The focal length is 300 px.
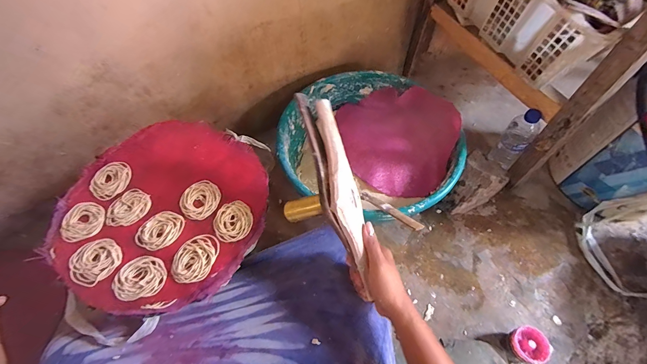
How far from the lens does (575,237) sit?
0.77m

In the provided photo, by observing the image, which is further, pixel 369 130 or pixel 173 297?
pixel 369 130

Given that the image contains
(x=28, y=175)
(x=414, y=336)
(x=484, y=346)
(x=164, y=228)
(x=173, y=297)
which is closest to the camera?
(x=414, y=336)

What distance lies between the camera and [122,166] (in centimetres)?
57.7

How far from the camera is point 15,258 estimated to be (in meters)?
0.84

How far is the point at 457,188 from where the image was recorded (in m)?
0.75

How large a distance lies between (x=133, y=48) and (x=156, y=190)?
0.32 meters

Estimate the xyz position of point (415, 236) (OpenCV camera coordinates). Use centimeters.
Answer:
(23.7, 13.9, 77.8)

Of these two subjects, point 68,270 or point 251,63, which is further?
point 251,63

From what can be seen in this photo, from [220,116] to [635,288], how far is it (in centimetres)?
109.8

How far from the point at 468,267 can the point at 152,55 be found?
863 mm

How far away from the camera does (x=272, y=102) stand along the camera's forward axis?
2.931 feet

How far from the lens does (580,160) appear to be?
757mm

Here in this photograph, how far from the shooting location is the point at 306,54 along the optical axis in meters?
0.83

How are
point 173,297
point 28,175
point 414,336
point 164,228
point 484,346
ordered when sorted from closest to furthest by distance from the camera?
point 414,336
point 173,297
point 164,228
point 484,346
point 28,175

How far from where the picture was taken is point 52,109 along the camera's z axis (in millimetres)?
650

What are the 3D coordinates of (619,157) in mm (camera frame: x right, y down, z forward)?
(652, -53, 671)

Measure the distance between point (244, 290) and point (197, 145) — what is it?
28.9 centimetres

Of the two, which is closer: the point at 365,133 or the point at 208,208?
the point at 208,208

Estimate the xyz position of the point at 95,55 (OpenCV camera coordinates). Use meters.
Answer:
(-0.462, -0.256, 0.616)

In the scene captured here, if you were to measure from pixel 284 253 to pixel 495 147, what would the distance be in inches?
26.36

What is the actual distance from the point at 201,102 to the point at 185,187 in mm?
329

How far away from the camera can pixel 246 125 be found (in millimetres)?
913
